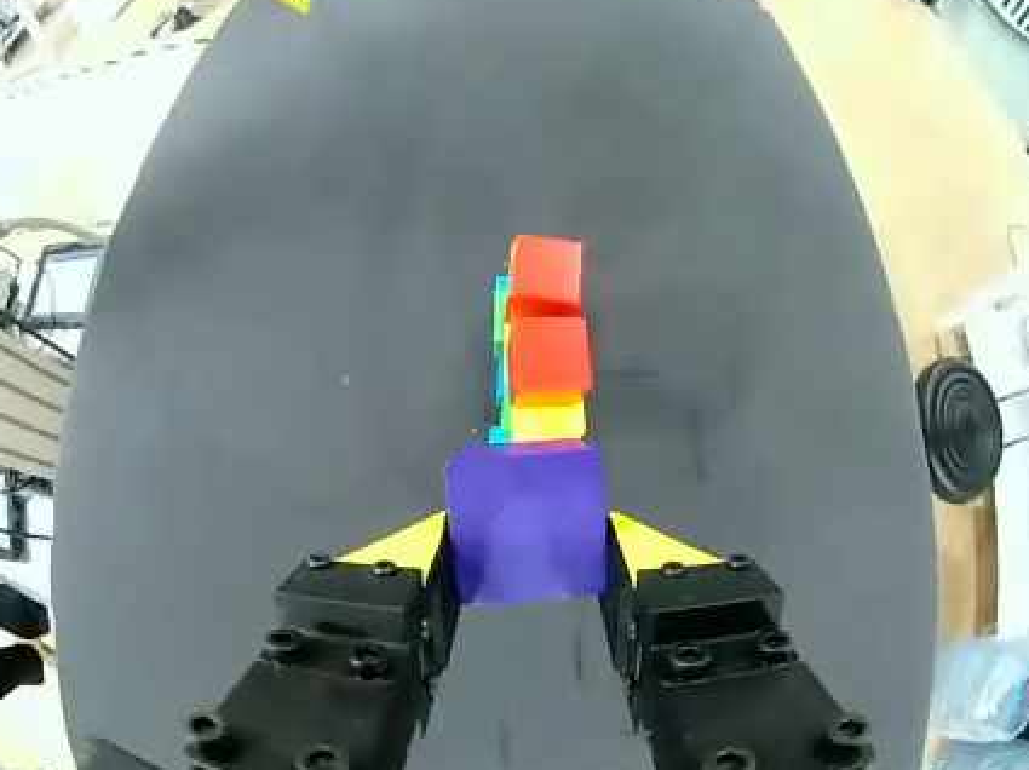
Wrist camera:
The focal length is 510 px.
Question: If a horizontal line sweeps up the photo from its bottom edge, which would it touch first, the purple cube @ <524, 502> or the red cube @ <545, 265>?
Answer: the purple cube

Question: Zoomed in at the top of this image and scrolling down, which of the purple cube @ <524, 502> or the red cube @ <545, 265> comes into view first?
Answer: the red cube

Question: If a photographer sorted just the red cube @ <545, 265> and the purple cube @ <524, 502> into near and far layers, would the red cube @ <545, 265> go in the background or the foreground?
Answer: the background

